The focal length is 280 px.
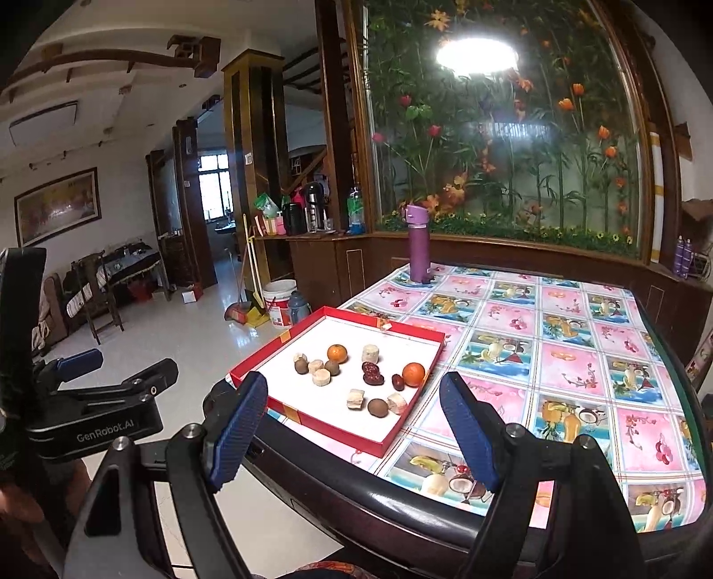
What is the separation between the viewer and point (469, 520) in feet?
0.57

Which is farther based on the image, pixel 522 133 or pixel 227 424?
pixel 522 133

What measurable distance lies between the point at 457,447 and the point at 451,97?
66.16 inches

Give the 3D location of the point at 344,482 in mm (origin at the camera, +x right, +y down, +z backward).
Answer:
(-9, 187, -239)

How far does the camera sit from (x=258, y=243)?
7.282 ft

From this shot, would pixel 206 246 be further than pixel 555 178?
Yes

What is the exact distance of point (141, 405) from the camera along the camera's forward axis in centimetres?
9.8

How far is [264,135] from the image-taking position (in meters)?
1.97

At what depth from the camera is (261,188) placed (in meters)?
2.09

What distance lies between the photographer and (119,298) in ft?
9.74

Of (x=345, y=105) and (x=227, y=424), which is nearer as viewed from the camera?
(x=227, y=424)

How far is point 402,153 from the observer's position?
149.7 cm

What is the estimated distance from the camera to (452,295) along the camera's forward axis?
675 millimetres

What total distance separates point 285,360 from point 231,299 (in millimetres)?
2799

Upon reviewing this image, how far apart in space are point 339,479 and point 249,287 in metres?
2.44

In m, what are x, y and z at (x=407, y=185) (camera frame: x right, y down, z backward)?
(0.334, -0.716, -1.567)

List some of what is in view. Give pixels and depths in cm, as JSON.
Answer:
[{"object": "red tray", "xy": [330, 430], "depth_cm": 29.3}, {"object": "table", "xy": [446, 519], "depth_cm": 18.3}, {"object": "purple bottle", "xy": [419, 242], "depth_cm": 74.0}]

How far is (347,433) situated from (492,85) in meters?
1.73
